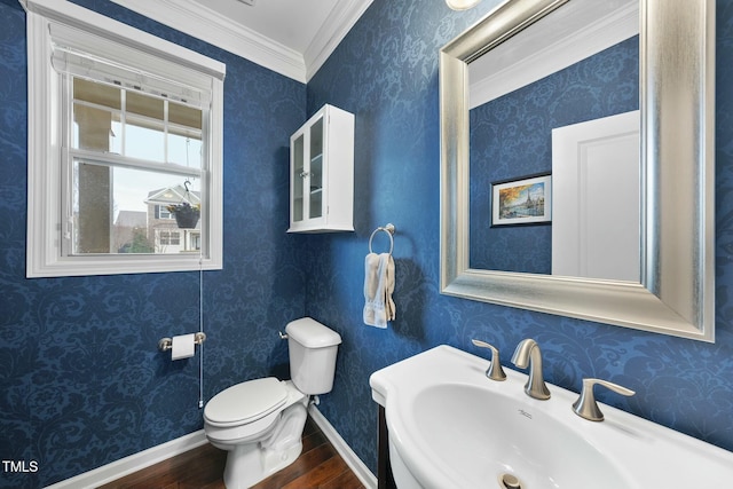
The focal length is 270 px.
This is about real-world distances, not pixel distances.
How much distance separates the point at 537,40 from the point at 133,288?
1992 millimetres

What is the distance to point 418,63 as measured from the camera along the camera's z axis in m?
1.07

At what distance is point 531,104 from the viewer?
788 millimetres

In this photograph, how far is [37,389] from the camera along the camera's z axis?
1204 millimetres

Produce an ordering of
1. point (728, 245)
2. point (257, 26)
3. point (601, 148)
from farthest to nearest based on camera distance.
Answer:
point (257, 26) → point (601, 148) → point (728, 245)

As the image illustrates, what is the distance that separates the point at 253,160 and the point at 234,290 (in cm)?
84

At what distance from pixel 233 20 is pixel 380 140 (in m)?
1.25

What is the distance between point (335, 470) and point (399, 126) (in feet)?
5.78

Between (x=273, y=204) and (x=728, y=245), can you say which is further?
(x=273, y=204)

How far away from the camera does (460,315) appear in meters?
0.92

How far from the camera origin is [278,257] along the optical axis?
1.84m

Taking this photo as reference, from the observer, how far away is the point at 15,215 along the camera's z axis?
1.15m

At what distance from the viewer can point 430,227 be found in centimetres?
102

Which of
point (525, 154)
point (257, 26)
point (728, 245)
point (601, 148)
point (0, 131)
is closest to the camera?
point (728, 245)

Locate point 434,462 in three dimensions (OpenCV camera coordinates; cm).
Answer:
(12, 38, 47)

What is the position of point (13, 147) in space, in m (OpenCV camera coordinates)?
(-1.52, -0.42, 1.15)

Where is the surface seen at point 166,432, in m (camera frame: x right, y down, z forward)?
(-1.12, 1.05, 1.49)

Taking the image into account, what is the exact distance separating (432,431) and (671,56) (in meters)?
0.95

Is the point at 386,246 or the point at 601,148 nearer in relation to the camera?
the point at 601,148

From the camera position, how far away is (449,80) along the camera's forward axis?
0.93 metres

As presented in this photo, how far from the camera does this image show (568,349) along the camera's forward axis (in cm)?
68

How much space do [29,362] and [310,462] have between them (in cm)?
140

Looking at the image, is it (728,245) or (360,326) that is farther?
(360,326)
